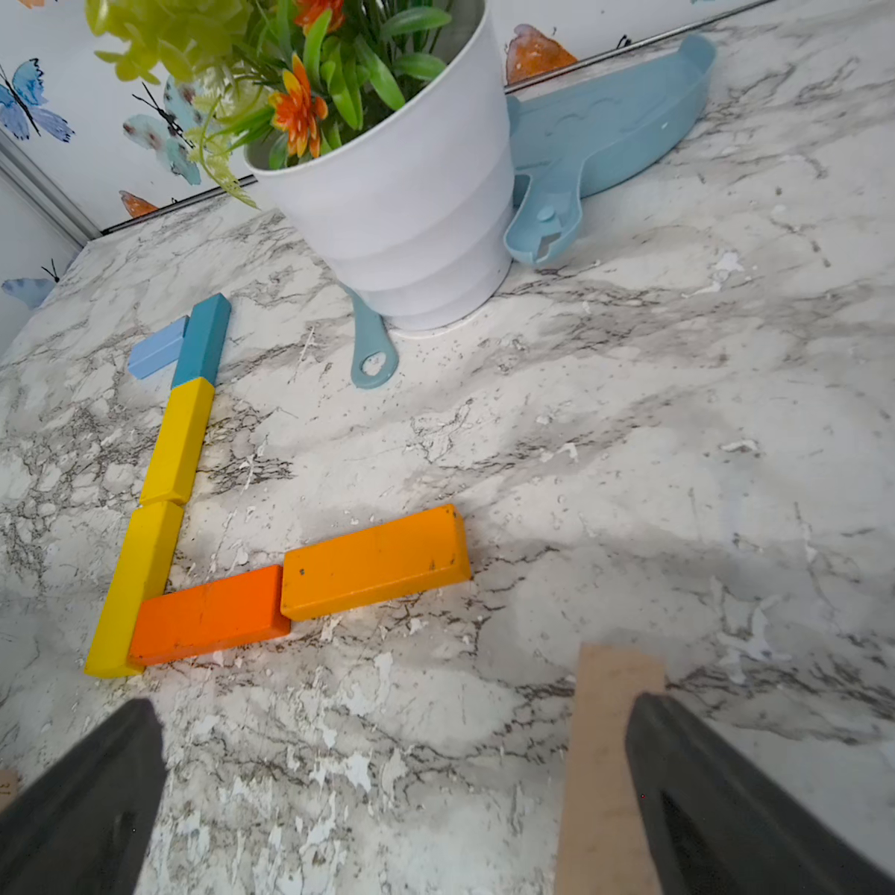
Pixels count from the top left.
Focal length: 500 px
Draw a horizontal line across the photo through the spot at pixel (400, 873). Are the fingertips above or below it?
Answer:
above
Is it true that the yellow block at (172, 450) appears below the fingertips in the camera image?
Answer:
no
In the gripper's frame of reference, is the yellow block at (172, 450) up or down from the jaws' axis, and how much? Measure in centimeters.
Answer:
6.3 centimeters down
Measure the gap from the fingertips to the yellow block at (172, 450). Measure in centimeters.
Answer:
around 27.7 centimeters
